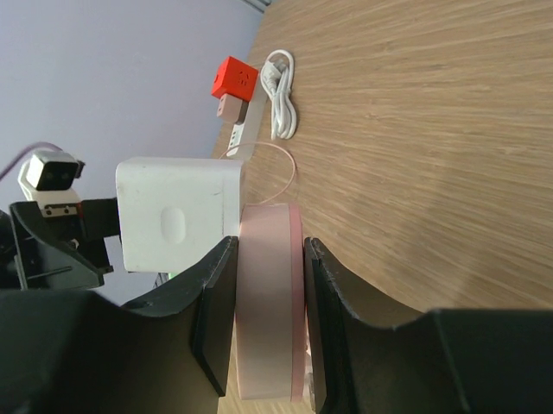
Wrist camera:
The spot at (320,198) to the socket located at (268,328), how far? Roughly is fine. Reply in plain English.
About 28 centimeters, straight-line.
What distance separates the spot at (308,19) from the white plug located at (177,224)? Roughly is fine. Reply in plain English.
Approximately 53 centimeters.
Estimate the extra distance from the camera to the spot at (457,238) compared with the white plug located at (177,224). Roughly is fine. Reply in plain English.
The spot at (457,238) is farther by 9 centimeters.
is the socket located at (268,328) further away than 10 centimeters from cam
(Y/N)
Y
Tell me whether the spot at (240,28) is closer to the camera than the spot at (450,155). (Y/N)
N
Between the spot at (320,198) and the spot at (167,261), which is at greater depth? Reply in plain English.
The spot at (320,198), I'd say.
